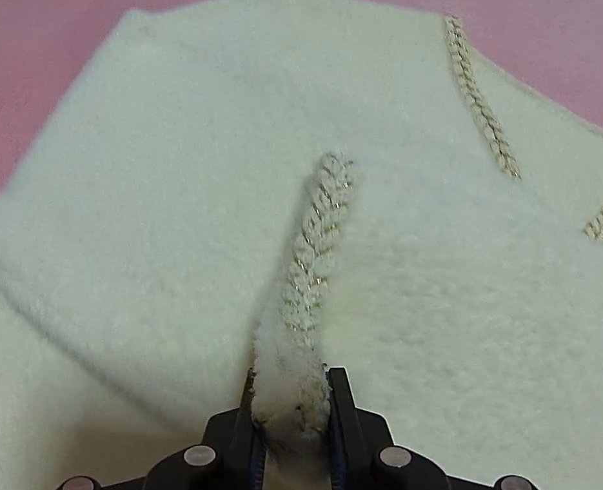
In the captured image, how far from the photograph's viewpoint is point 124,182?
174mm

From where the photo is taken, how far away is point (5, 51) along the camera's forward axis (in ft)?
0.86

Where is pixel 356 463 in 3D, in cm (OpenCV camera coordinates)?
(1.2, 4.6, 7.5)

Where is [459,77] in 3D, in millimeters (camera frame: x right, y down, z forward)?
(101, -110, 226)

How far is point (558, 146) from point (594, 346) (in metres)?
0.13

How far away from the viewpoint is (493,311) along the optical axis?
151mm

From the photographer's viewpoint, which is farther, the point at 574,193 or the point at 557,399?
the point at 574,193

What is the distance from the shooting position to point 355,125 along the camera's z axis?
0.634 ft

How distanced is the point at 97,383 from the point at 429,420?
0.13 meters

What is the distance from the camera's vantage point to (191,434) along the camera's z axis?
5.27 inches

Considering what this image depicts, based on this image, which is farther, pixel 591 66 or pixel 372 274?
pixel 591 66

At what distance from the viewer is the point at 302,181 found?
169 millimetres

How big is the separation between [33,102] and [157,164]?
0.484 ft

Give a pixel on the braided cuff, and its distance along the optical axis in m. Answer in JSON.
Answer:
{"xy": [316, 244], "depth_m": 0.154}

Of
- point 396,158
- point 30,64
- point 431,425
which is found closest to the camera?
point 431,425

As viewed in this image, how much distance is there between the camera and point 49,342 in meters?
0.15

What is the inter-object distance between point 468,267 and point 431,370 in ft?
0.15

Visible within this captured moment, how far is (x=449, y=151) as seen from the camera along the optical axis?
7.55 inches
